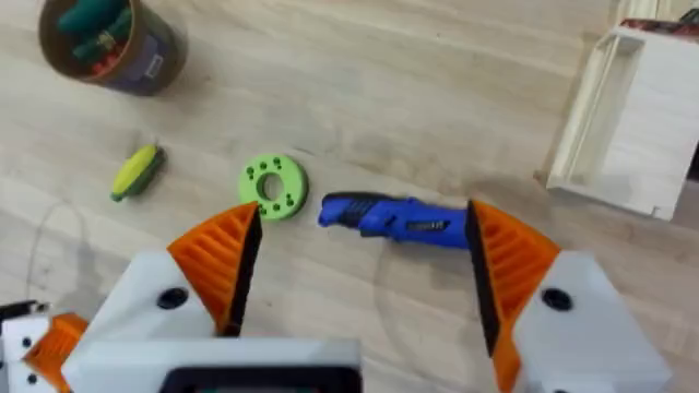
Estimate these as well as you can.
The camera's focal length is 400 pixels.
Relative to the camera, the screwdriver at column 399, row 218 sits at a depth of 46.4 centimetres.
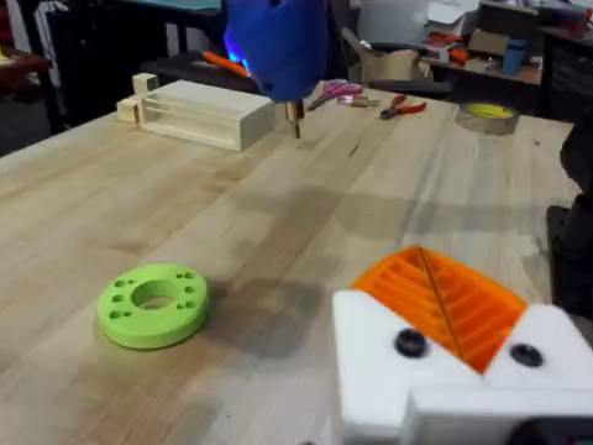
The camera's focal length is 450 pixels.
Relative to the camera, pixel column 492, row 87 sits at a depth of 224.8 centimetres.
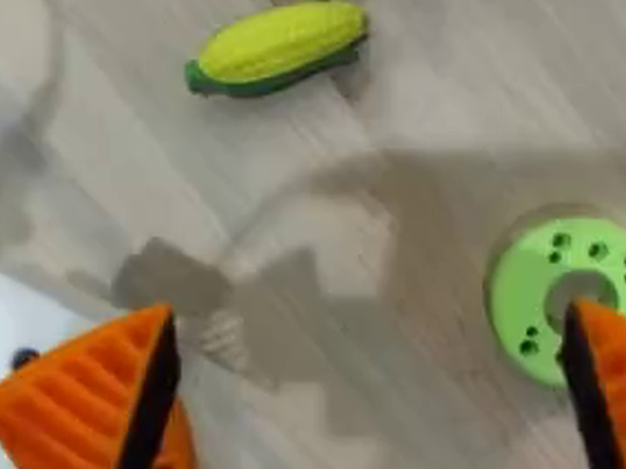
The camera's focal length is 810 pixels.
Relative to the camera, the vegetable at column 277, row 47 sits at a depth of 39.6 centimetres.
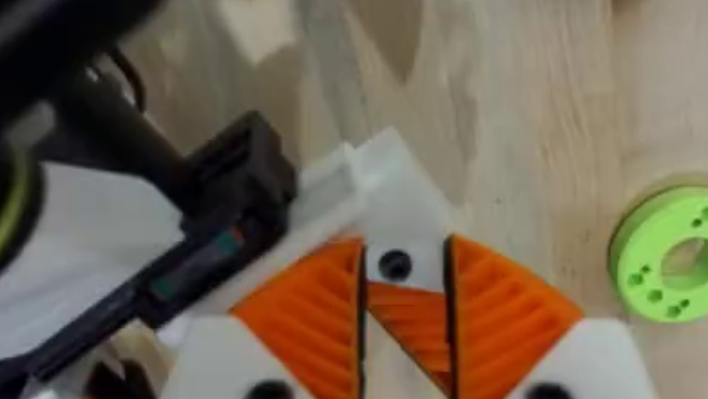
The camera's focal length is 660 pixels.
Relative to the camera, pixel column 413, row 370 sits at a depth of 43.9 centimetres.
